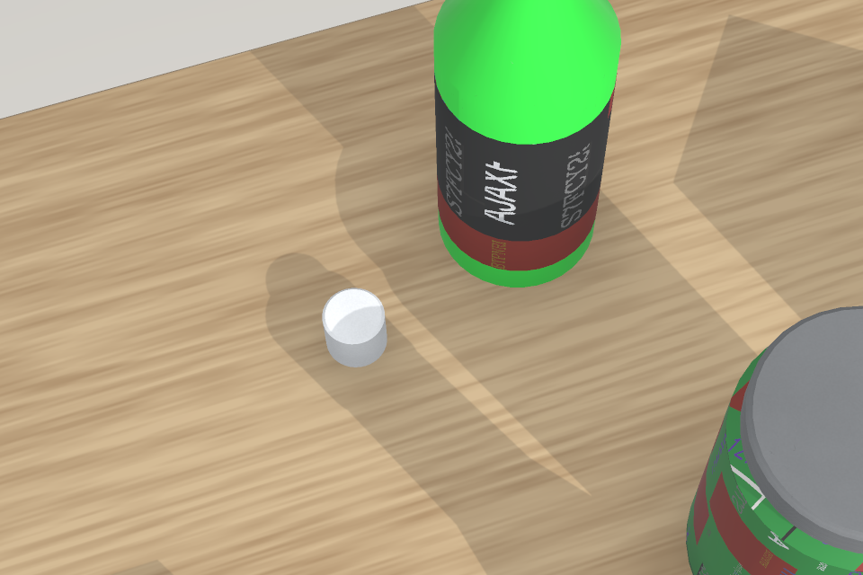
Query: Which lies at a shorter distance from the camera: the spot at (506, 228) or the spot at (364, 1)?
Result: The spot at (506, 228) is in front.
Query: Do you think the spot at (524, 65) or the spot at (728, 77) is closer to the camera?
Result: The nearer one is the spot at (524, 65).
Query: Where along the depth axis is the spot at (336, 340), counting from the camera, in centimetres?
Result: The camera is 64.7 cm from the spot at (336, 340).
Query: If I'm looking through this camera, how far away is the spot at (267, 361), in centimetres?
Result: Depth: 66.8 cm.
